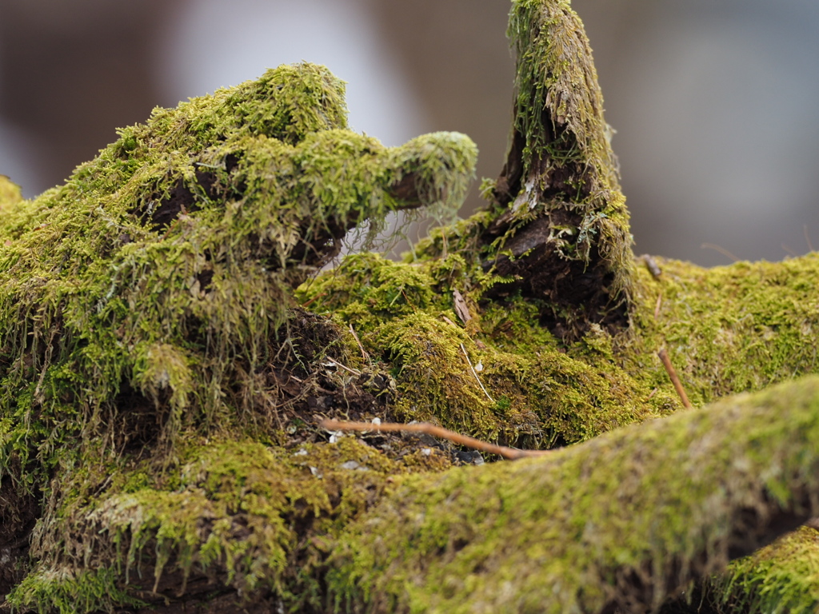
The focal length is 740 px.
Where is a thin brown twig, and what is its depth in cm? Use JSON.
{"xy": [435, 433], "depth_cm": 22.9}
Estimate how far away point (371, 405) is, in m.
0.27
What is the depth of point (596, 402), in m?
0.30
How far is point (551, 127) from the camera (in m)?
0.31
